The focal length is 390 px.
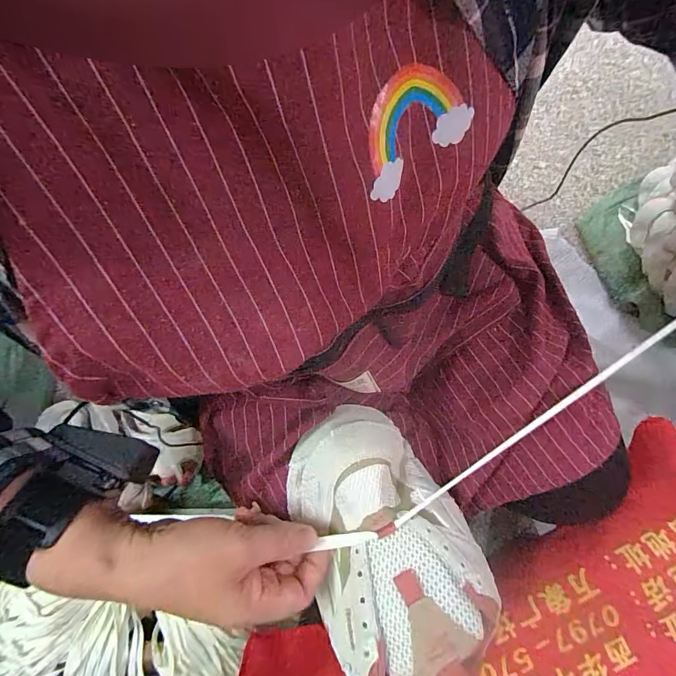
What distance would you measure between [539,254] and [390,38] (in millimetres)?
320

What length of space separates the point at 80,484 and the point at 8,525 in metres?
0.042

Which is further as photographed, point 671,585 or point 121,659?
point 121,659

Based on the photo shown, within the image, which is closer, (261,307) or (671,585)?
(261,307)

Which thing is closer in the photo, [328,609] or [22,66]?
[22,66]

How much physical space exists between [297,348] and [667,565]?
14.74 inches

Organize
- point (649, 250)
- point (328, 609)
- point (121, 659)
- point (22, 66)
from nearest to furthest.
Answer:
point (22, 66)
point (328, 609)
point (121, 659)
point (649, 250)

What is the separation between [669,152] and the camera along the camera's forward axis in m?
0.954

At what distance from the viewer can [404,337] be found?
31.8cm

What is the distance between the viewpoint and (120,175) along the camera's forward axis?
0.149 metres

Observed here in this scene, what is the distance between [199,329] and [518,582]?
13.77 inches

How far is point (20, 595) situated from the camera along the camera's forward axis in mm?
592

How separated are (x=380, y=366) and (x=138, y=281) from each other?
193 millimetres

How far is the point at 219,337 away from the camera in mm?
189

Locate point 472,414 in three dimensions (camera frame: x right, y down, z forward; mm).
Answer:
(125, 71, 354)

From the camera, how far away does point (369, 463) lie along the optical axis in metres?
0.311

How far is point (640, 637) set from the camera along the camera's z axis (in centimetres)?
30.9

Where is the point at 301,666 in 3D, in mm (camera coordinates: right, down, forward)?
(-34, 316, 382)

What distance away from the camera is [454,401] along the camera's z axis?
1.195 feet

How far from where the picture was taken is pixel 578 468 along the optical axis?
317 millimetres

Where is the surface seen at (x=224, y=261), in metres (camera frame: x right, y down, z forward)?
(-0.050, -0.034, 0.175)

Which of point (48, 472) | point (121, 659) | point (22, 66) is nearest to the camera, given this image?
point (22, 66)

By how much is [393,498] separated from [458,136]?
0.267 m
